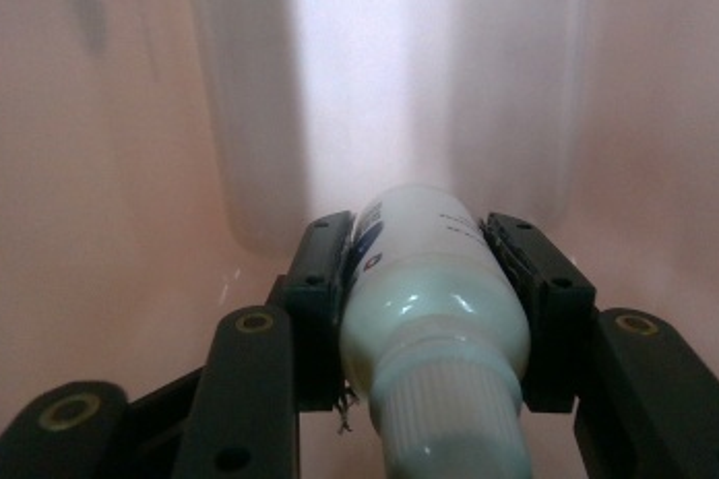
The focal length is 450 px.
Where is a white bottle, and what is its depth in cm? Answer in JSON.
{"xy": [432, 329], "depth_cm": 6.6}
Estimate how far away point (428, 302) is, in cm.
7.1
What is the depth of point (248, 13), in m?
0.161
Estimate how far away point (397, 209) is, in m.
0.093
